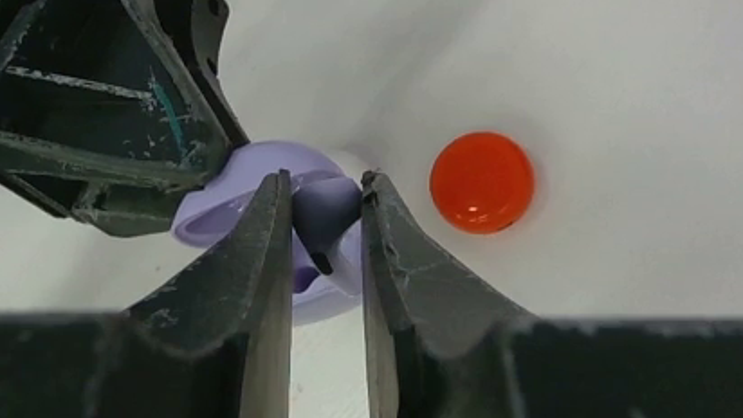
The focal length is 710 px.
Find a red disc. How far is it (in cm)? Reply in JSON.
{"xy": [480, 175], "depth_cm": 32.5}
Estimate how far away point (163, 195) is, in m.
0.20
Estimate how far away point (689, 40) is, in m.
0.33
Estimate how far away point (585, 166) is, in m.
0.33
